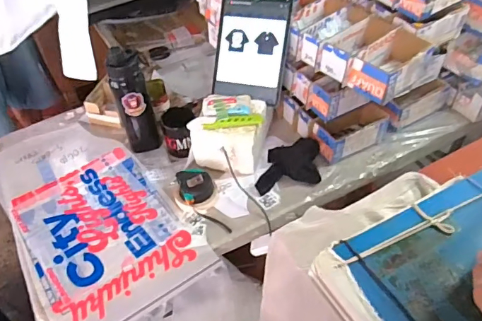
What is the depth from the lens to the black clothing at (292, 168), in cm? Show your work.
Edges: (254, 185), (319, 172)
True span across the line of sight ≈ 14.6 cm
Span in the image = √((319 - 254)² + (185 - 172)²) = 66 px
Focal length ≈ 430 px
Depth = focal length × true span / span in the image = 430 × 14.6 / 66 = 95.1 cm
